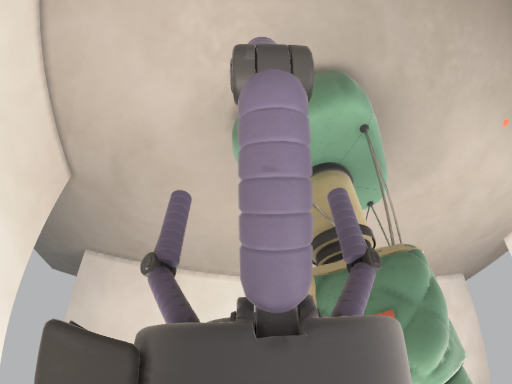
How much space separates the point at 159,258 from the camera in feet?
0.374

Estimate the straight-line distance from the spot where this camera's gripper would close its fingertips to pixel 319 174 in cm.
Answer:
55.9

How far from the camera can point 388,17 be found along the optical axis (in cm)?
50.3

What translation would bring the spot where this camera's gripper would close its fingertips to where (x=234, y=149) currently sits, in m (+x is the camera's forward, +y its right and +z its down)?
(0.557, -0.065, -0.104)

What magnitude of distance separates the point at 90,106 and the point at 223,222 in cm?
82.9

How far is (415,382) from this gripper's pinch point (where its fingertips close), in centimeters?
38.3

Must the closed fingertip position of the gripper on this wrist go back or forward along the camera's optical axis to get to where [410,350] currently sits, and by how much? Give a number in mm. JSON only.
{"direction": "forward", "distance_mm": 109}

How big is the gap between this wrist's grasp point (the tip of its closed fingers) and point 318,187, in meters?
0.532

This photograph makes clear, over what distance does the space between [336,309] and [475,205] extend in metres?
1.882

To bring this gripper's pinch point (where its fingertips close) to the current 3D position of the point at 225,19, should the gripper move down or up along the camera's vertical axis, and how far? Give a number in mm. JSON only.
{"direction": "up", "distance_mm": 452}

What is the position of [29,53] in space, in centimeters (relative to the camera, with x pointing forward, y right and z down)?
(43.9, -73.8, -45.1)

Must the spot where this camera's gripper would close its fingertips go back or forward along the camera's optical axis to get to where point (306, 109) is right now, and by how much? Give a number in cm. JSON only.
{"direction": "back", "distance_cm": 8.8}

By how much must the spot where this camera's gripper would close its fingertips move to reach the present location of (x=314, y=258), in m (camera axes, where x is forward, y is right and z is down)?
(0.451, 0.145, 0.186)

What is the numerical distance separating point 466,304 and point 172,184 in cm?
359.2

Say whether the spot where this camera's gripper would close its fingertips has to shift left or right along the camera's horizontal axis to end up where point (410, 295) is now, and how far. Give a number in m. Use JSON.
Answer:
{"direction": "right", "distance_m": 0.234}

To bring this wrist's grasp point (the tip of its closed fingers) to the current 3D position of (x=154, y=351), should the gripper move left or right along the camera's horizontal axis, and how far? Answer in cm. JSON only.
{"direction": "left", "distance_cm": 2.3}

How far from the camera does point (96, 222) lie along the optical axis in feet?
4.044

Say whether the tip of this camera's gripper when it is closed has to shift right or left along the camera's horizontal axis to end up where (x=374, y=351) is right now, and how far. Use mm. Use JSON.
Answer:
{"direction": "right", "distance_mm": 20}

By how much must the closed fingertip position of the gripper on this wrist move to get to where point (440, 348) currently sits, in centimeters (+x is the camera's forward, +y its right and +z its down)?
(9.2, 26.3, 24.3)

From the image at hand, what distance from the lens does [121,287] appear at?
1426 millimetres
